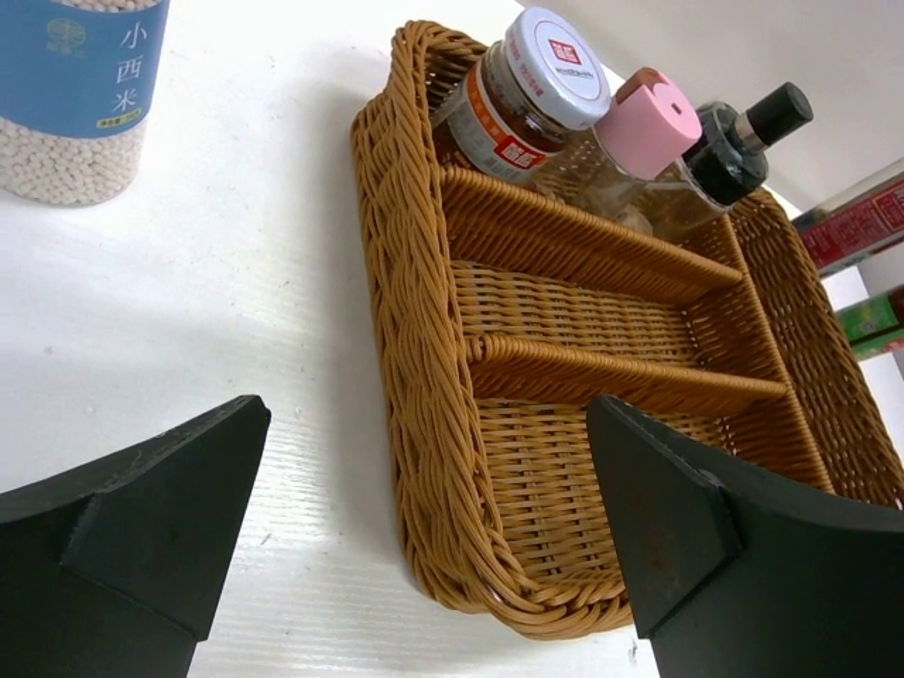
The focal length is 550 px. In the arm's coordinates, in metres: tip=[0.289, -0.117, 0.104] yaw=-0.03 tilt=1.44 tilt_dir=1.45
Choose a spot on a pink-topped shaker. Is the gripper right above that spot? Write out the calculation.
Pink-topped shaker: pixel (651, 123)
Where the gripper would land: (300, 488)
Gap right in the image: about 0.111 m
Gap up in the image: about 0.168 m
Image right, in the arm's axes = (cos(yaw), sin(yaw)) = (cos(-0.03), sin(-0.03)) = (1.000, -0.030)
Image up, in the arm's axes = (-sin(yaw), cos(yaw)) = (0.030, 1.000)
Move = gap right * image right + gap up * image up = 0.111 * (1.000, -0.030) + 0.168 * (0.030, 1.000) = (0.116, 0.165) m
Goal = tip + move = (0.289, -0.117) + (0.116, 0.165) = (0.405, 0.048) m
Length of the move = sqrt(0.116^2 + 0.165^2) = 0.202 m
Lined up (within 0.02 m)? 0.202 >= 0.02, so no
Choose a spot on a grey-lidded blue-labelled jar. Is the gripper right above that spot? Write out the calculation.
Grey-lidded blue-labelled jar: pixel (79, 60)
Where the gripper would land: (300, 488)
Gap right in the image: about -0.107 m
Gap up in the image: about 0.089 m
Image right, in the arm's axes = (cos(yaw), sin(yaw)) = (cos(-0.03), sin(-0.03)) = (1.000, -0.030)
Image up, in the arm's axes = (-sin(yaw), cos(yaw)) = (0.030, 1.000)
Move = gap right * image right + gap up * image up = -0.107 * (1.000, -0.030) + 0.089 * (0.030, 1.000) = (-0.104, 0.092) m
Goal = tip + move = (0.289, -0.117) + (-0.104, 0.092) = (0.185, -0.025) m
Length of the move = sqrt((-0.104)^2 + 0.092^2) = 0.139 m
Lined up (within 0.02 m)? 0.139 >= 0.02, so no
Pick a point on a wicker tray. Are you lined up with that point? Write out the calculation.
Wicker tray: pixel (523, 307)
Where the gripper would land: (300, 488)
Gap right in the image: about 0.113 m
Gap up in the image: about 0.119 m
Image right, in the arm's axes = (cos(yaw), sin(yaw)) = (cos(-0.03), sin(-0.03)) = (1.000, -0.030)
Image up, in the arm's axes = (-sin(yaw), cos(yaw)) = (0.030, 1.000)
Move = gap right * image right + gap up * image up = 0.113 * (1.000, -0.030) + 0.119 * (0.030, 1.000) = (0.117, 0.116) m
Goal = tip + move = (0.289, -0.117) + (0.117, 0.116) = (0.406, -0.001) m
Length of the move = sqrt(0.117^2 + 0.116^2) = 0.165 m
Lined up (within 0.02 m)? 0.165 >= 0.02, so no
